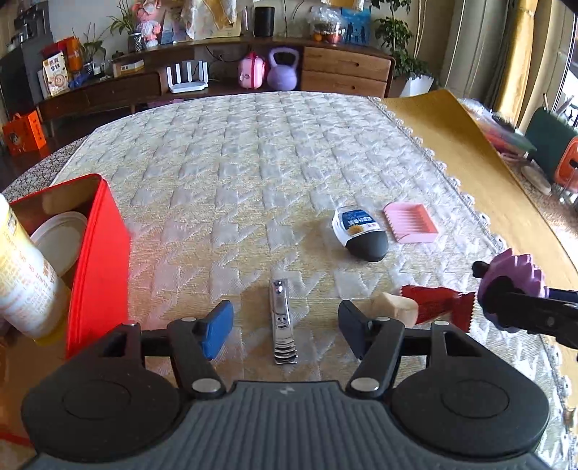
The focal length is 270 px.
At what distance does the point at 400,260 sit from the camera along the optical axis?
19.9 centimetres

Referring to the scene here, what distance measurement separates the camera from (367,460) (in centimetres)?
3.5

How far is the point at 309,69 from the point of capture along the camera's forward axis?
4.112ft

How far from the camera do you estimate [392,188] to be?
264 mm

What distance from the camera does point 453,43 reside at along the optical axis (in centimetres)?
105.1

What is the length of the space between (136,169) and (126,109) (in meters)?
1.744

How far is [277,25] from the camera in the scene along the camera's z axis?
130.9 cm

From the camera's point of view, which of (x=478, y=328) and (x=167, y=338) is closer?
(x=167, y=338)

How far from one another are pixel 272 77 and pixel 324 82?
0.287 meters

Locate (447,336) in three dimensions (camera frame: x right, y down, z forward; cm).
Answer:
(5.7, 3.3, 7.8)

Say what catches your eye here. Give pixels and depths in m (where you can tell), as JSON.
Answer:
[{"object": "red tin", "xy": [99, 260], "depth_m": 0.128}, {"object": "yellow-labelled bottle", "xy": [21, 285]}, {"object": "white lid", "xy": [59, 240], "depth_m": 0.156}, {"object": "nail clipper", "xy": [281, 321], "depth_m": 0.157}, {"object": "quilted cloth", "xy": [253, 162], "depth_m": 0.277}]

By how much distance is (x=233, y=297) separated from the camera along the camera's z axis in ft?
0.561

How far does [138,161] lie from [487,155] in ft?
1.740

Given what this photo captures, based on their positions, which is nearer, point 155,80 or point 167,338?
point 167,338

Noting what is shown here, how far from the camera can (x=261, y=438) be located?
0.139 ft

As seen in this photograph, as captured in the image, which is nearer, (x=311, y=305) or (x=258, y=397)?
(x=258, y=397)

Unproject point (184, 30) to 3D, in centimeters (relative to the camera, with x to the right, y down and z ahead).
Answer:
(-63.4, -130.9, 122.0)

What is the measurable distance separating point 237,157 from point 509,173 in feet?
1.398
